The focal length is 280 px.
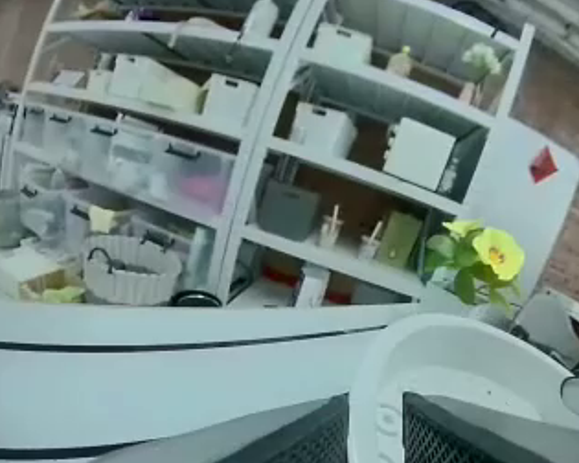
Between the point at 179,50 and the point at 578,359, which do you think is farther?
the point at 179,50

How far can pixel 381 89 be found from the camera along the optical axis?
114.3 cm

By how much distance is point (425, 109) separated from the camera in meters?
1.139

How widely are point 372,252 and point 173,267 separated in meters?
0.891

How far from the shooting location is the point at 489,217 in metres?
1.035

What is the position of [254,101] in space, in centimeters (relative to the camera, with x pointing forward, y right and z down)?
(126.3, -17.6, -59.1)

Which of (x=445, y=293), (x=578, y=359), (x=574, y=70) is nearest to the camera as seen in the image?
(x=445, y=293)

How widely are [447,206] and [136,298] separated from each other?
1.298 meters

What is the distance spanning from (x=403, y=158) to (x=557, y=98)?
1.520m

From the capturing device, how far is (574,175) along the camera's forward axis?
2.890 ft

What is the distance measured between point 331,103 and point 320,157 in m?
0.707

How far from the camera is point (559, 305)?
964 millimetres

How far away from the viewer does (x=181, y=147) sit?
1.241 meters

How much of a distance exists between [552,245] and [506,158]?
0.506 m

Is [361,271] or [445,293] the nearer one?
[445,293]

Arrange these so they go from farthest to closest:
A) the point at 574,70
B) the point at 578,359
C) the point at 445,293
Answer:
the point at 574,70 → the point at 578,359 → the point at 445,293

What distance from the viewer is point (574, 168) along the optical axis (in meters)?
0.876

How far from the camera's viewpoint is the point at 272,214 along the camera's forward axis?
1.285 metres

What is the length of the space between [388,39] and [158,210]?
1578 millimetres

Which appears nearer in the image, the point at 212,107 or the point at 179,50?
the point at 212,107

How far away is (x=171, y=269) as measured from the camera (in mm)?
1234

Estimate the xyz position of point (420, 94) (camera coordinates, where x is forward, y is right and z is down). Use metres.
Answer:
(1.027, 0.515, -0.595)

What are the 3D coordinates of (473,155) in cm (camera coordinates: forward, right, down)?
(107.7, 82.1, -37.8)
